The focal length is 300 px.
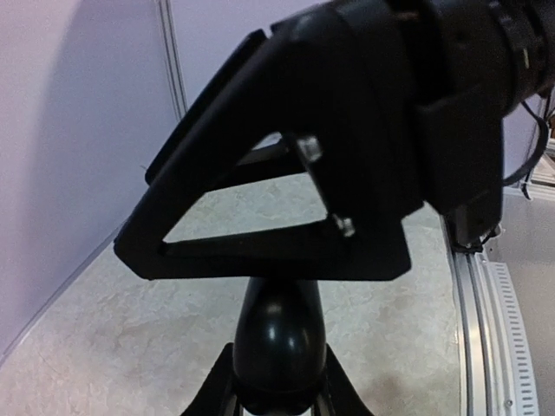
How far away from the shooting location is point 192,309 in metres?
0.445

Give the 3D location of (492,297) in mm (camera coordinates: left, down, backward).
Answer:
(-367, 159, -386)

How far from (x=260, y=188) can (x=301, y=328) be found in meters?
0.674

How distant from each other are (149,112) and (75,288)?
494mm

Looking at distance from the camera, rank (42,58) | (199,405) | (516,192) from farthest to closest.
(516,192) > (42,58) > (199,405)

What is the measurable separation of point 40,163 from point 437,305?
75.2cm

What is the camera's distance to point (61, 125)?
0.477m

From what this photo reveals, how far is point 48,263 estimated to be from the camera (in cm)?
47.4

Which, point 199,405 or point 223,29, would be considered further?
point 223,29

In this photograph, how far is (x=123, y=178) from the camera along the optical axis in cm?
67.7

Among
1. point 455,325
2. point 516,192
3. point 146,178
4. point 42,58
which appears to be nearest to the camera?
point 146,178

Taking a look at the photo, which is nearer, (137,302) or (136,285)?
(137,302)

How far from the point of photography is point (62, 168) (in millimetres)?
498

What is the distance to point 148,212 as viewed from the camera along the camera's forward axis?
2.69 inches

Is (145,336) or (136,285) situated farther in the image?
(136,285)

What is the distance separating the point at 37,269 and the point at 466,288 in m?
0.802

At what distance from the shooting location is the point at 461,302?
395mm

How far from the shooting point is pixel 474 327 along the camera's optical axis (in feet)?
1.157

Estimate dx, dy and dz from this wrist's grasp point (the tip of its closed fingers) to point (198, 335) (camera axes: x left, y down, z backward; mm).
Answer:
(116, 146, -310)

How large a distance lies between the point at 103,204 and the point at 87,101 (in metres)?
0.243

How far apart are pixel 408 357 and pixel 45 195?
0.689 m

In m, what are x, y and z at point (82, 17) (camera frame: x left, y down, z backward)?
(0.417, -0.404, -0.457)

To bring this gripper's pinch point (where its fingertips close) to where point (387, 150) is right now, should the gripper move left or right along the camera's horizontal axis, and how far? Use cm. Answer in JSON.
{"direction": "right", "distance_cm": 2.0}

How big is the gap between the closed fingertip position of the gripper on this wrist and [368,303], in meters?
0.378

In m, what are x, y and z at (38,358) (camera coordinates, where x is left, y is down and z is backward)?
(0.407, 0.266, -0.345)

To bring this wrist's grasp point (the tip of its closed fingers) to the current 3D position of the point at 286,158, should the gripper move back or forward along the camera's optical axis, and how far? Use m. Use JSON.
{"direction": "forward", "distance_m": 0.033}

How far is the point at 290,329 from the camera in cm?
7.2
